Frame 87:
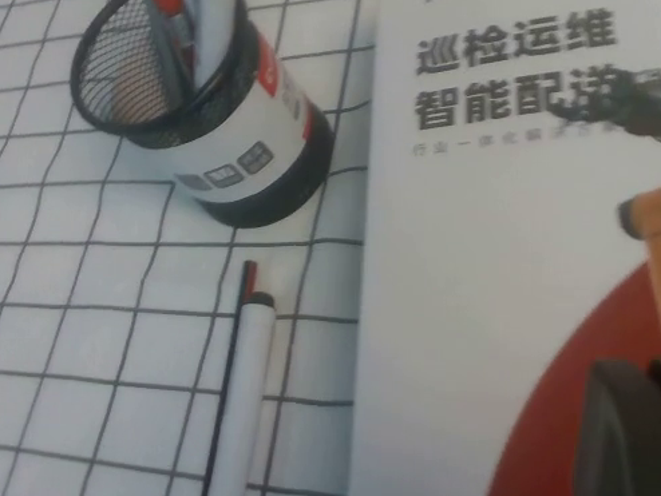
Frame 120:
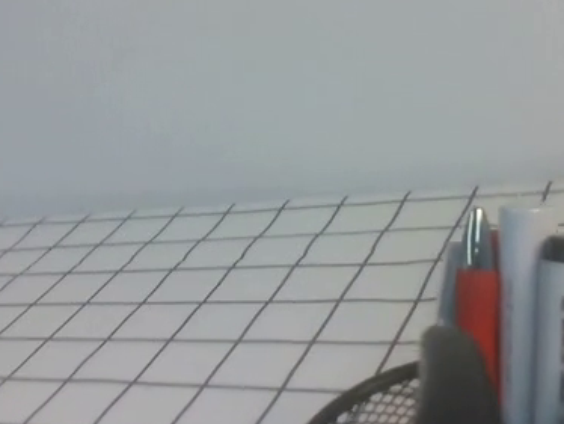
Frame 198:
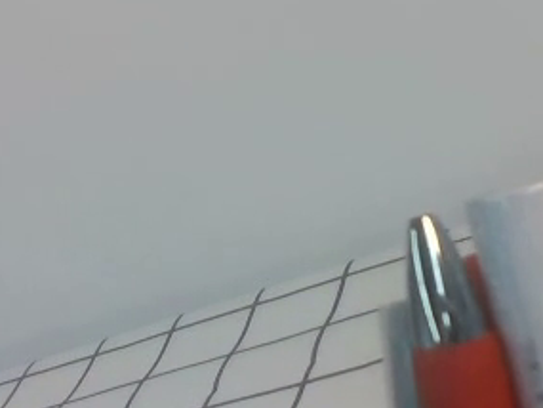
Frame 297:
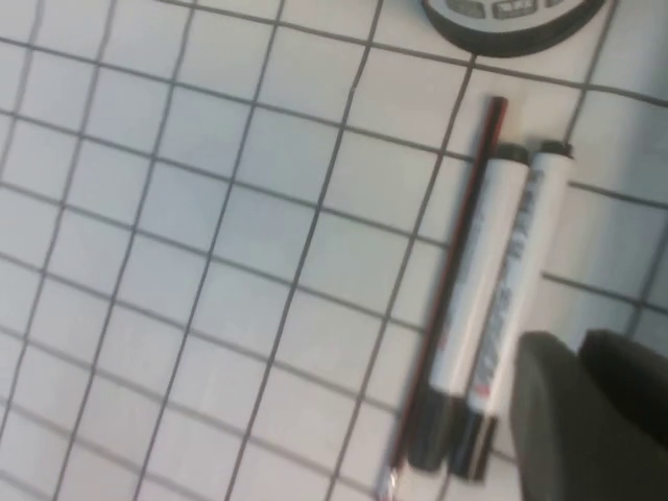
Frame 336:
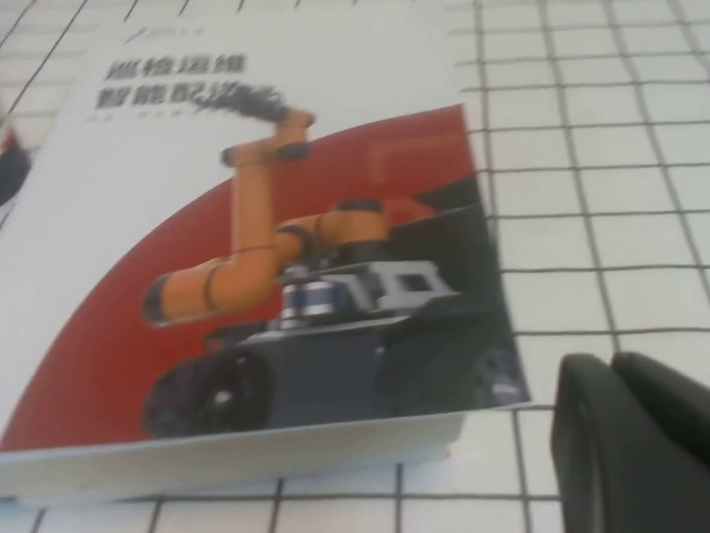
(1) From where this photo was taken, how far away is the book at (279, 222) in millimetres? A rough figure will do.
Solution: 294 mm
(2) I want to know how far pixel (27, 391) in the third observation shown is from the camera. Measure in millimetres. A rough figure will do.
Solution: 645 mm
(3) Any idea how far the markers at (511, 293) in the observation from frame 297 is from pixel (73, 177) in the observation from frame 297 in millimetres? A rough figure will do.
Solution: 242 mm
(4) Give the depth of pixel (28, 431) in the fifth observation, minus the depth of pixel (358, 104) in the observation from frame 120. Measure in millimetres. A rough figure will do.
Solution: -428 mm
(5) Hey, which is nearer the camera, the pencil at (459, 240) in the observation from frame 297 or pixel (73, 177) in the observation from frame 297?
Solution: the pencil at (459, 240) in the observation from frame 297
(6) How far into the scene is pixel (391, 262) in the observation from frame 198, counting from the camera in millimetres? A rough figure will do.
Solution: 556 mm
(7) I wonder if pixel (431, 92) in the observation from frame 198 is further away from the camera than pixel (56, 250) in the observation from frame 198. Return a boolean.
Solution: false
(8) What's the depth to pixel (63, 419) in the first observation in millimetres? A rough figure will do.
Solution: 423 mm
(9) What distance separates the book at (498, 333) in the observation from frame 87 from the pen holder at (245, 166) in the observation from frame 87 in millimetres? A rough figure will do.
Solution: 154 mm
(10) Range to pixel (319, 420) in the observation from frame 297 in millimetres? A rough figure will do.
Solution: 296 mm
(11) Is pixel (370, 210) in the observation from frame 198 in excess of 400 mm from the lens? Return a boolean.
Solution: true
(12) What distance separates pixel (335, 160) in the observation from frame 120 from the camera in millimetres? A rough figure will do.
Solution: 688 mm
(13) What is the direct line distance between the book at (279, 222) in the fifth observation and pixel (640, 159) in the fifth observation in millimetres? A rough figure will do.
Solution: 233 mm
